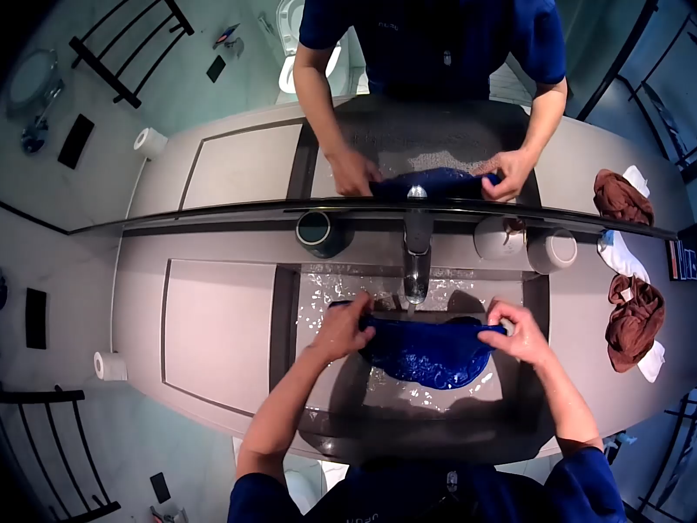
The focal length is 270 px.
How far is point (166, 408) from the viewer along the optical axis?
489 millimetres

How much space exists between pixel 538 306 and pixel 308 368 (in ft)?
1.623

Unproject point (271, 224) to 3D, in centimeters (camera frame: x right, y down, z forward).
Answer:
(-19.0, -9.0, 63.3)

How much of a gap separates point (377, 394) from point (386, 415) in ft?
0.197

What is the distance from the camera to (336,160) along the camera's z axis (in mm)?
478

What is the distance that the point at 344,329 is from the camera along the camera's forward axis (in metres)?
0.415

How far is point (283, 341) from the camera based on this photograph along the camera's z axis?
67.4 centimetres

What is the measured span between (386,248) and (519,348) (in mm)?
309

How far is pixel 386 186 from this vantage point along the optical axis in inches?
26.06

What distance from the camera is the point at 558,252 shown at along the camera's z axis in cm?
37.0

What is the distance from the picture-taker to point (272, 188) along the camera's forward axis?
644 millimetres

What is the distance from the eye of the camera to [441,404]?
571 mm

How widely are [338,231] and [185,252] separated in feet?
1.472

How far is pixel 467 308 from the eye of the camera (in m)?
0.597

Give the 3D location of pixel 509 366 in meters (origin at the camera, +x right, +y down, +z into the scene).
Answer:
(0.409, 0.271, 0.559)

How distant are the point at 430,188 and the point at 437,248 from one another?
0.205 m

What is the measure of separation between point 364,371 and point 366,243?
319 millimetres

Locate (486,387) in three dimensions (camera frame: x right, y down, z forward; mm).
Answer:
(347, 325, 566)
